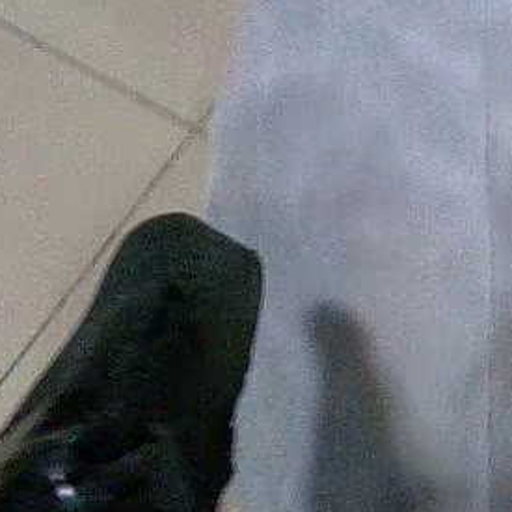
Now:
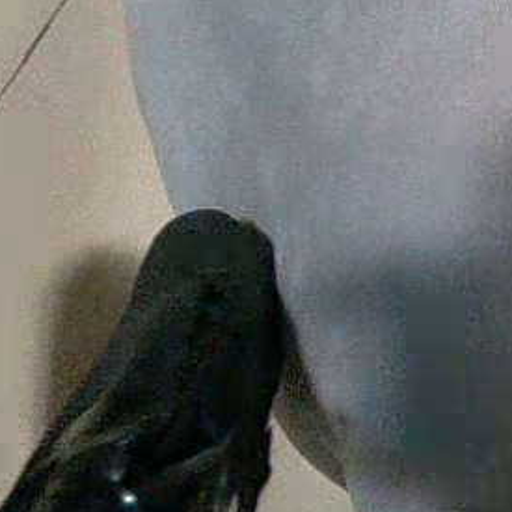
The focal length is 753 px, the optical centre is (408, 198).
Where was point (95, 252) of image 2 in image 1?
hidden
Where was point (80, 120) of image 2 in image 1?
hidden
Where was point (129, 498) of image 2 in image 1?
on the gripper
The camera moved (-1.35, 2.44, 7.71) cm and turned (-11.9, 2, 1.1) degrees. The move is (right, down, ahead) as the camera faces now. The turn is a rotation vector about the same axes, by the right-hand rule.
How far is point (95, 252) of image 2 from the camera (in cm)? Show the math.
Same point in image 1: hidden, so can't triangulate
Depth by eye ≈ 46.1 cm
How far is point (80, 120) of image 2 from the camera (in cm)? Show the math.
Same point in image 1: hidden, so can't triangulate
Depth by eye ≈ 48.1 cm
